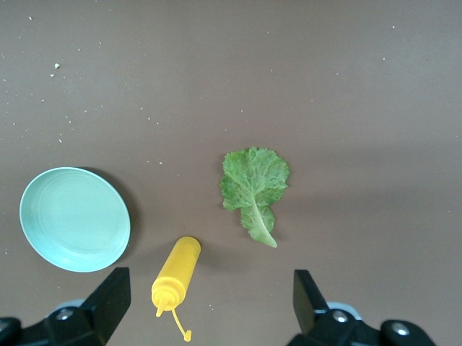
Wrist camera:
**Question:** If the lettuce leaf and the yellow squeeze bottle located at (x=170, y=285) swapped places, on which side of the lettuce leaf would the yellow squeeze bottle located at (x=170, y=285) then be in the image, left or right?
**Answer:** right

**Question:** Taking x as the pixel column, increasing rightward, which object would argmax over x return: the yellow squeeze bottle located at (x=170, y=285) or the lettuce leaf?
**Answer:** the lettuce leaf

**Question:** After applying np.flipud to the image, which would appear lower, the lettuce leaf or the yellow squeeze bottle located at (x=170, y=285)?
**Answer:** the lettuce leaf

